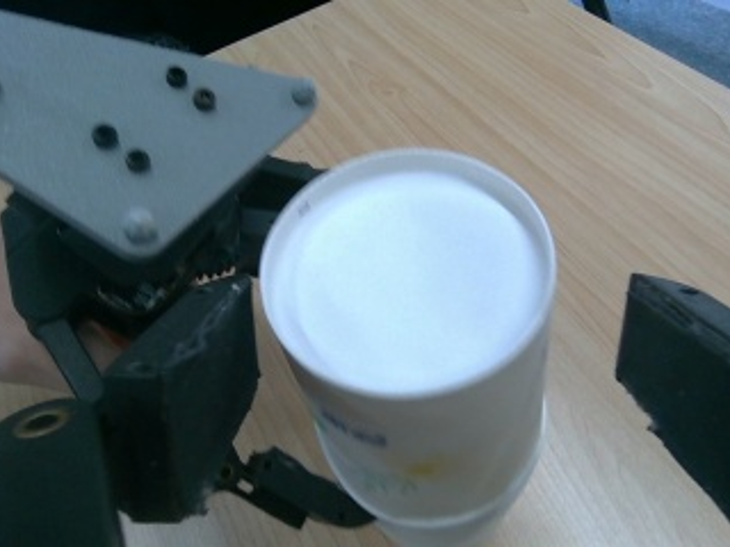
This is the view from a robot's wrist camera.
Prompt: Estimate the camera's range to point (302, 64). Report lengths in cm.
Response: approximately 45.1 centimeters

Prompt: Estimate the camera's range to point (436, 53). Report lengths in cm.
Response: approximately 43.0 centimeters

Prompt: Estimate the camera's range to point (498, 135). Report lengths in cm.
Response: approximately 36.4 centimeters

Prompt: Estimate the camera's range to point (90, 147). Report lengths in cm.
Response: approximately 9.4 centimeters

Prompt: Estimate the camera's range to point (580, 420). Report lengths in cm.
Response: approximately 24.4 centimeters

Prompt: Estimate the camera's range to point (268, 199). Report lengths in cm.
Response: approximately 16.7 centimeters

